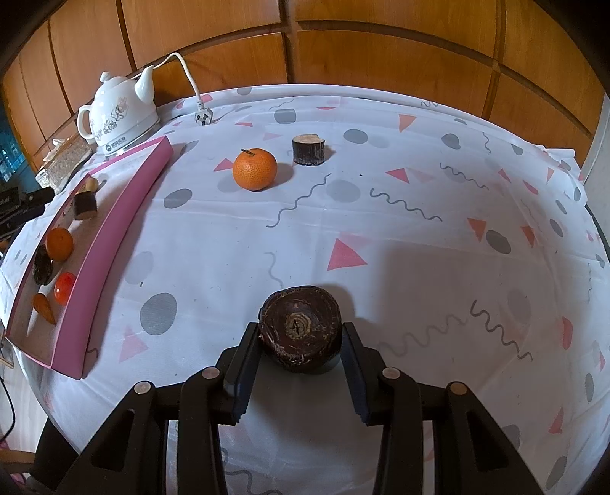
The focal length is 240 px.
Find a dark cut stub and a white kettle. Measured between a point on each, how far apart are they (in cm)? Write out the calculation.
Dark cut stub: pixel (299, 327), depth ≈ 10.7 cm
White kettle: pixel (130, 119), depth ≈ 29.3 cm
Difference across the image ≈ 44.8 cm
Depth difference = 29.3 − 10.7 = 18.6 cm
Straight-line distance = √(difference across the image² + depth difference²) = √(44.8² + 18.6²) = 48.5 cm
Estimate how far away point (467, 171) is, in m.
0.217
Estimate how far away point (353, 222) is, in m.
0.174
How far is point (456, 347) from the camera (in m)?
0.114
